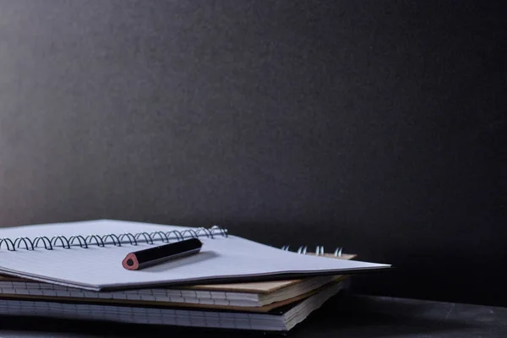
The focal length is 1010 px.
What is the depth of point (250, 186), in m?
0.796
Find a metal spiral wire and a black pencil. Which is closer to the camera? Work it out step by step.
Metal spiral wire: at (317, 250), depth ≈ 73.7 cm
Black pencil: at (161, 253), depth ≈ 65.4 cm
Compare the depths: 65.4 < 73.7
Closer to the camera: black pencil
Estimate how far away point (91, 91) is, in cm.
86.5
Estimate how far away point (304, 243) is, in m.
0.775
